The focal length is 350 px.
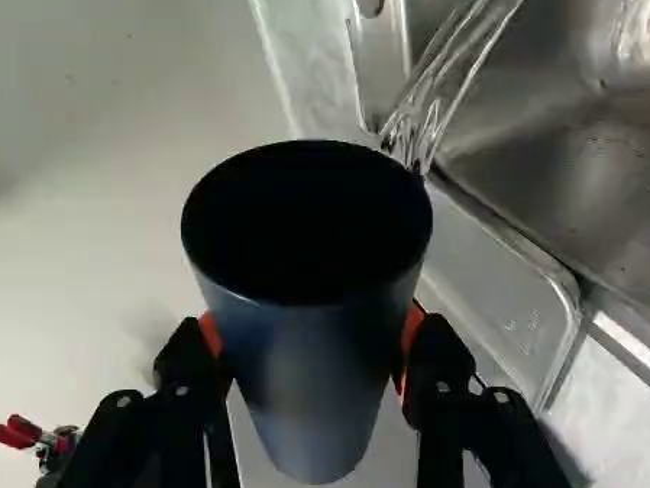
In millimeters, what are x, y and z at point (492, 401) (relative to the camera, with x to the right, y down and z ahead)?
(58, 55, 124)

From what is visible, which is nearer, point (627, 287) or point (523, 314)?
point (627, 287)

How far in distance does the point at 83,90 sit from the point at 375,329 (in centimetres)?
43.1

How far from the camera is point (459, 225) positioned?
348 mm

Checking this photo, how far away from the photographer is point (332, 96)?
43.9 cm

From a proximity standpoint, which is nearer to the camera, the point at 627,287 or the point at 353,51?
the point at 627,287

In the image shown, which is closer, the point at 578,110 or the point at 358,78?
the point at 578,110

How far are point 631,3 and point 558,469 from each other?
0.40 meters

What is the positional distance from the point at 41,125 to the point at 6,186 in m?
0.09

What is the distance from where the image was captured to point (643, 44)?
12.29 inches

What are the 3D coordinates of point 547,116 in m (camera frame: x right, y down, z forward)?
(0.213, -0.122, 0.337)

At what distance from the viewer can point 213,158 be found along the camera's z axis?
45.9 cm

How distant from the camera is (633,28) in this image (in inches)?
12.27

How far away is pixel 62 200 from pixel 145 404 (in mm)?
414

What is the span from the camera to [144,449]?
0.11 metres

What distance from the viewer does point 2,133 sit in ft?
1.17

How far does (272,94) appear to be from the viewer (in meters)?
0.44
